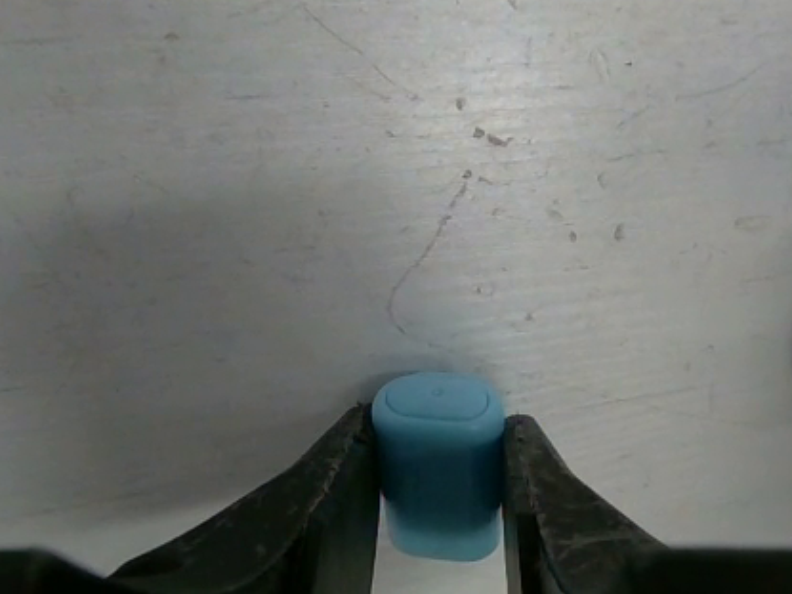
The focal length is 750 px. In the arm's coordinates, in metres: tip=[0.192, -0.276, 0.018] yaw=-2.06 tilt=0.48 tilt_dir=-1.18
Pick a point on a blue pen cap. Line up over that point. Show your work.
Blue pen cap: at (439, 423)
Going straight down, the gripper lands at: (443, 429)
Error right in the picture: about -0.005 m
Error up in the picture: about 0.013 m
Picture right, in the arm's axes = (cos(yaw), sin(yaw)) = (cos(-2.06), sin(-2.06)) = (-0.470, -0.883)
Picture up, in the arm's axes = (-sin(yaw), cos(yaw)) = (0.883, -0.470)
Move = error right * picture right + error up * picture up = -0.005 * (-0.470, -0.883) + 0.013 * (0.883, -0.470) = (0.014, -0.002) m
Goal = tip + move = (0.192, -0.276) + (0.014, -0.002) = (0.206, -0.278) m
Distance to move = sqrt(0.014^2 + (-0.002)^2) = 0.014 m
Lined up to begin with (within 0.02 m)? 0.014 < 0.02, so yes
